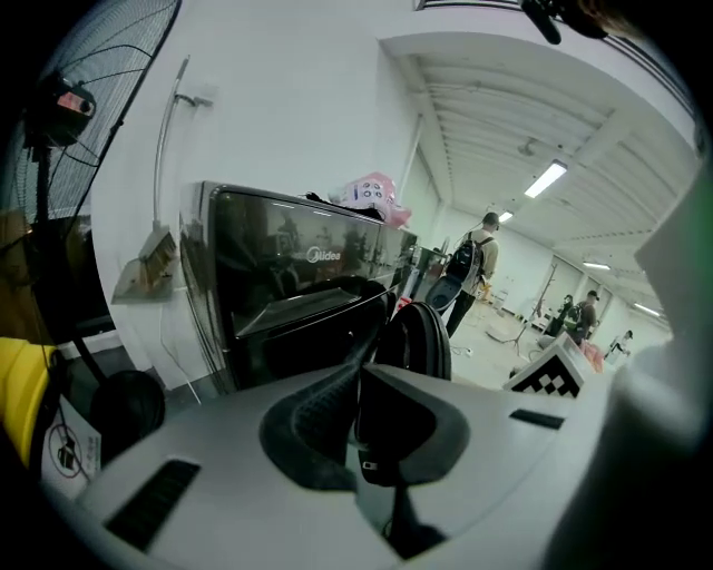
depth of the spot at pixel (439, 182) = 344.0 cm
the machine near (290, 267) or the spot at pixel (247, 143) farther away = the spot at pixel (247, 143)
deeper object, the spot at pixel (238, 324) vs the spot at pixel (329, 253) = the spot at pixel (329, 253)
